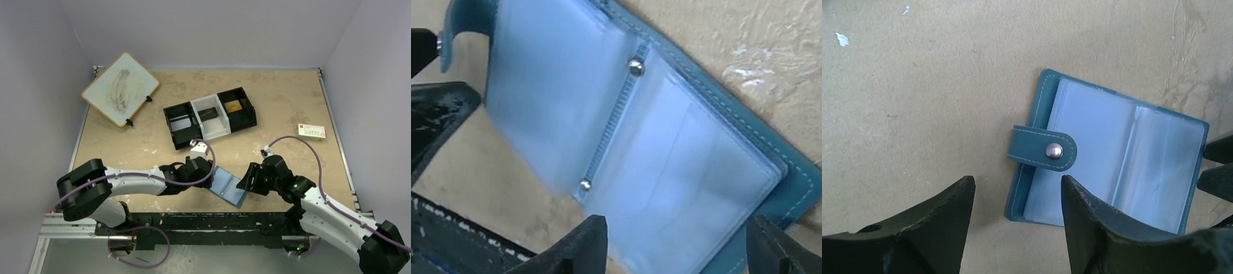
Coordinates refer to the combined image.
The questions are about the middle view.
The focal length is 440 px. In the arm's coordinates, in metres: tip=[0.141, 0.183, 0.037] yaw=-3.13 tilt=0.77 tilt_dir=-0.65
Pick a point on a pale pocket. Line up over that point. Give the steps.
Pale pocket: at (689, 188)
Going straight down, the gripper lands at: (706, 202)
Error right in the picture ≈ -0.007 m
Error up in the picture ≈ 0.003 m
Picture right, in the arm's axes = (cos(yaw), sin(yaw)) = (cos(-3.13), sin(-3.13)) = (-1.000, -0.012)
Picture up, in the arm's axes = (-sin(yaw), cos(yaw)) = (0.012, -1.000)
Move = error right × picture right + error up × picture up = -0.007 × (-1.000, -0.012) + 0.003 × (0.012, -1.000) = (0.007, -0.003) m
Target = tip + move = (0.141, 0.183) + (0.007, -0.003) = (0.148, 0.180) m
Distance to move = √(0.007² + (-0.003)²) = 0.008 m
Lined up already (within 0.02 m)? 0.008 < 0.02, so yes
